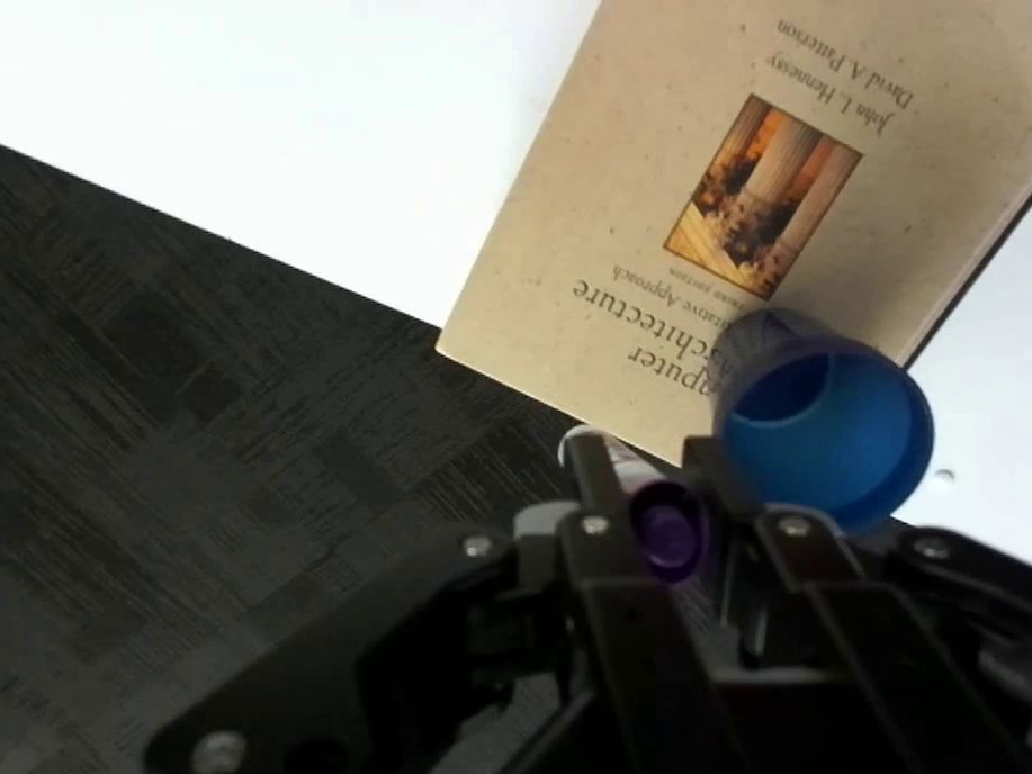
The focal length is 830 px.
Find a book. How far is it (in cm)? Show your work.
Location: (775, 196)
Endpoints: (568, 74), (973, 272)
Size in pixels = sqrt((973 - 568)^2 + (272 - 74)^2) = 451 px
Actual size: about 18.8 cm
Distance from the camera = focal length * actual size / size in pixels = 830 * 18.8 / 451 = 34.6 cm
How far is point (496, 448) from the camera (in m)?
1.19
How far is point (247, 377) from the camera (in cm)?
117.1
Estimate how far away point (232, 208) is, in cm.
45.2
